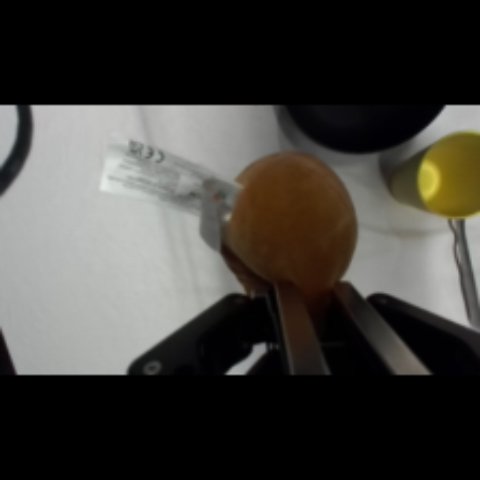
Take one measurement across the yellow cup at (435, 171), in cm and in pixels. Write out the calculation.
Real size ~ 7.6 cm
Edge pixels: (435, 144), (435, 213)
Size in pixels = 213 - 144 = 69 px
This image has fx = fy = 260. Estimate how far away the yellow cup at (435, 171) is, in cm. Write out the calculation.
Distance from the camera = focal length * real size / size in pixels = 260 * 7.6 / 69 = 28.6 cm
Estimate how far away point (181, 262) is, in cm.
36.2
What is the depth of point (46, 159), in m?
0.358
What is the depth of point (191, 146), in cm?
33.7
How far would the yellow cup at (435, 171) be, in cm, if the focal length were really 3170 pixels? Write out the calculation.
Distance from the camera = focal length * real size / size in pixels = 3170 * 7.6 / 69 = 349.2 cm
